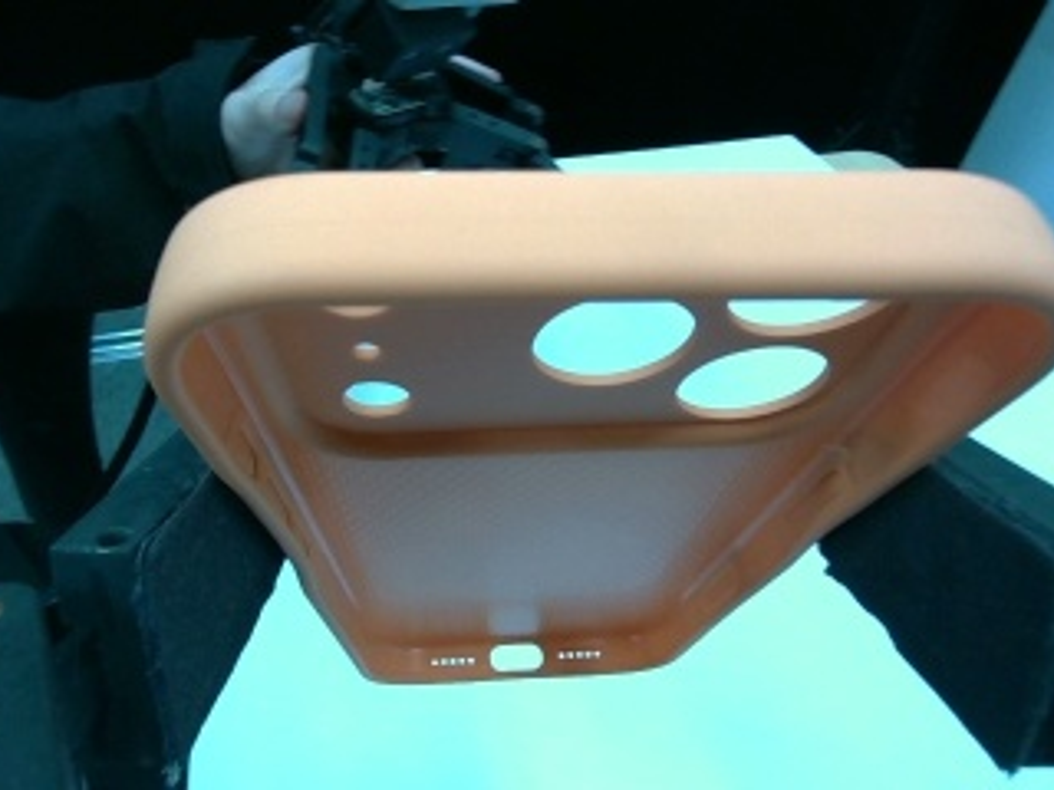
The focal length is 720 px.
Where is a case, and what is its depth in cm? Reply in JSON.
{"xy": [617, 429], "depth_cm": 8.0}
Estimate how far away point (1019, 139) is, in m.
1.42
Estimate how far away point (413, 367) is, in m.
0.07
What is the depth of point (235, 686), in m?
0.28
